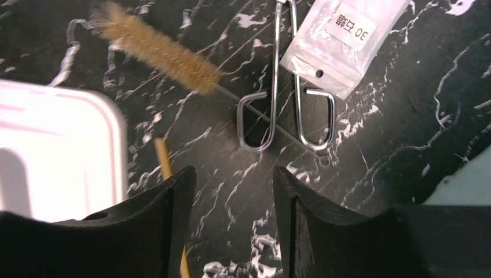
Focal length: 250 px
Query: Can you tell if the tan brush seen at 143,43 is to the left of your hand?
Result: Yes.
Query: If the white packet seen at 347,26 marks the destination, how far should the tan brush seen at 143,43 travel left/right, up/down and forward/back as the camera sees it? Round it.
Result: Right by 14cm, then up by 1cm, then back by 1cm.
